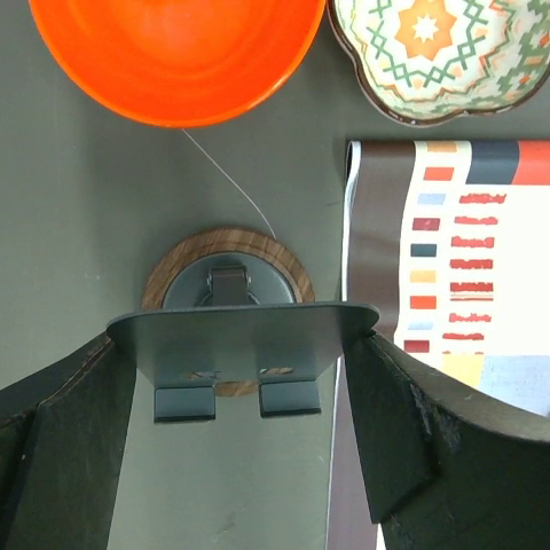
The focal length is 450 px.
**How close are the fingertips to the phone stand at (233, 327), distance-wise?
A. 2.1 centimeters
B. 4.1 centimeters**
B

